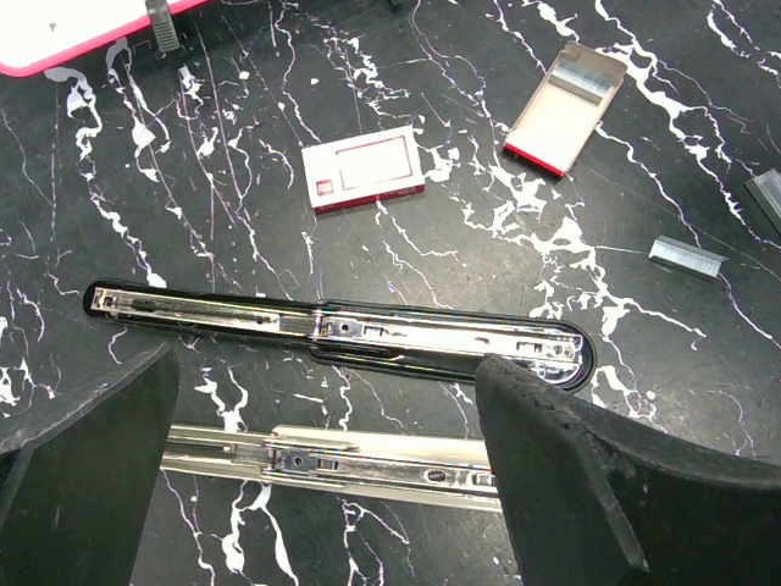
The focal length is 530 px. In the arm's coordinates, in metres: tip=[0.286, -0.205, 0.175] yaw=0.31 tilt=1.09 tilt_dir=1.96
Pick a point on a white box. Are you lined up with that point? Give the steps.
White box: pixel (364, 170)
Spot straight below the gripper: (365, 386)
Gap right in the image ≈ 0.002 m
Gap up in the image ≈ 0.127 m
Image right, in the arm's axes = (cos(yaw), sin(yaw)) = (cos(0.31), sin(0.31)) = (0.952, 0.305)
Image up, in the arm's axes = (-sin(yaw), cos(yaw)) = (-0.305, 0.952)
Move = gap right * image right + gap up * image up = 0.002 * (0.952, 0.305) + 0.127 * (-0.305, 0.952) = (-0.037, 0.122) m
Target = tip + move = (0.286, -0.205) + (-0.037, 0.122) = (0.249, -0.083) m
Length of the move = sqrt((-0.037)^2 + 0.122^2) = 0.127 m
Lined up (within 0.02 m)? 0.127 >= 0.02, so no
